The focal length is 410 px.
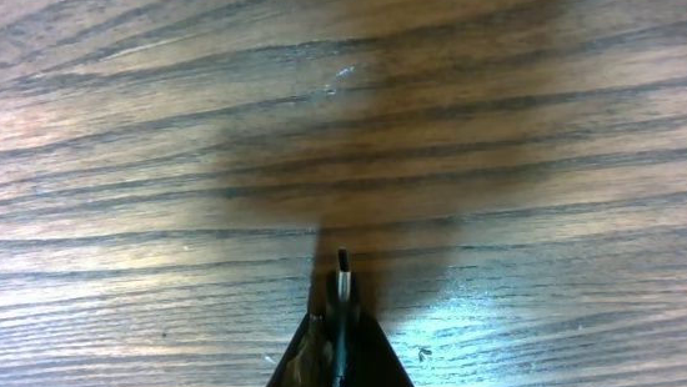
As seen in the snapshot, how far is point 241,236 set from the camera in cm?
8.9

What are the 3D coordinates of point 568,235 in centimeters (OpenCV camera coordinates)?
(4.4, 0.8, 7.9)

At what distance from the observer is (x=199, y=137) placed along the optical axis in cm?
7.9

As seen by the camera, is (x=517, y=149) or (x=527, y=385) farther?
(x=527, y=385)

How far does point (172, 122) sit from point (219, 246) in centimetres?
2.9

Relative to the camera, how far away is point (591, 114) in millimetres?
68

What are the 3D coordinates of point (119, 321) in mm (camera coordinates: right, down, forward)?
(-58, 33, 106)

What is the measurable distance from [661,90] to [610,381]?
2.74 inches

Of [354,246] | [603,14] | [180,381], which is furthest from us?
[180,381]

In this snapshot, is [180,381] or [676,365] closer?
[676,365]

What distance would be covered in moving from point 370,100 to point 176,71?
0.035 metres

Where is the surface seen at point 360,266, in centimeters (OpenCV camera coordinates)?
(0.4, 1.6, 8.8)

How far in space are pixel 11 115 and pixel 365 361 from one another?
0.276 feet

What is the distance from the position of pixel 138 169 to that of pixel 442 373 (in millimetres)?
85

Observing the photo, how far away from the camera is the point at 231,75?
72 millimetres

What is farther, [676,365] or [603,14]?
[676,365]

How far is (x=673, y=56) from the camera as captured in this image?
6.2cm

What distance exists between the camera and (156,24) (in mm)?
70

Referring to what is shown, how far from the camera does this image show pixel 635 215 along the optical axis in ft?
0.246

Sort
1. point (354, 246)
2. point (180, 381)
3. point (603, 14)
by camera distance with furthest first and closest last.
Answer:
point (180, 381)
point (354, 246)
point (603, 14)

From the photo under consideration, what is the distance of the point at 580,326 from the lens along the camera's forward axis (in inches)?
3.49

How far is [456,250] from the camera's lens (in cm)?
8.3

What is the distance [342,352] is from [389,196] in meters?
0.035
